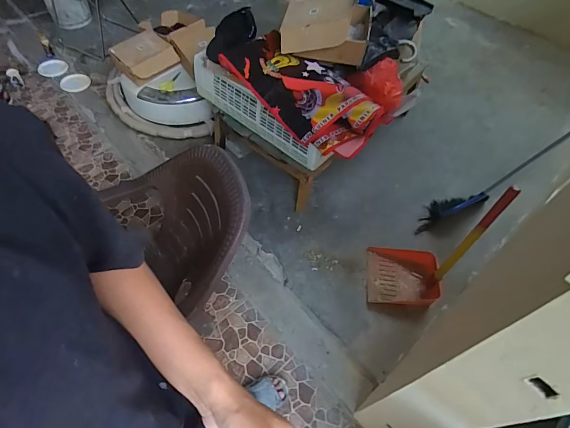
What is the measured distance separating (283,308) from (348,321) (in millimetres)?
270

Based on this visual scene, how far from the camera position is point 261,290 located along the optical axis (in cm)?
154.5

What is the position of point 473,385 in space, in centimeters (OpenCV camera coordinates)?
(33.4, 30.6, 66.2)

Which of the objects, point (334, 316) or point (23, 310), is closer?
point (23, 310)

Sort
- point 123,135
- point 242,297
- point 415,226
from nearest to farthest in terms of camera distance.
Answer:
point 242,297
point 415,226
point 123,135

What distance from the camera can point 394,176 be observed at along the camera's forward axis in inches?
77.09

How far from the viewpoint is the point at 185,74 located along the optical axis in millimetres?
1848

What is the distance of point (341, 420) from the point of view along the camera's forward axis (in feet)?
4.262

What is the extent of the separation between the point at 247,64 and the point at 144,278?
1.142 metres

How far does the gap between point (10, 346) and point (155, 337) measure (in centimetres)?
21.4

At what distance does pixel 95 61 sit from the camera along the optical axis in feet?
7.405

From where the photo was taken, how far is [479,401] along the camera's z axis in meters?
0.675

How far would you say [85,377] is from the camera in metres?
0.222

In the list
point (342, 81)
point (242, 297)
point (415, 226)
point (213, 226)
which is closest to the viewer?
point (213, 226)

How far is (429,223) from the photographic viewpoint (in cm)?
176.2

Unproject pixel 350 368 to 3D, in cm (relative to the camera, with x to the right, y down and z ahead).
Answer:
(24.5, 58.6, 137.4)

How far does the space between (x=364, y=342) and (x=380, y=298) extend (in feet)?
0.663

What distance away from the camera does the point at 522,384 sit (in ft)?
1.851

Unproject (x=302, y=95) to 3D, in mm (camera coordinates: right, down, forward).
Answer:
(62, -429, 1302)

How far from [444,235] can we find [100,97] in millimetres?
2090

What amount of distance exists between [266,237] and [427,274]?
2.362 feet

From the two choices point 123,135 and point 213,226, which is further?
point 123,135

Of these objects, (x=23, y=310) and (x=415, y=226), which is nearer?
(x=23, y=310)
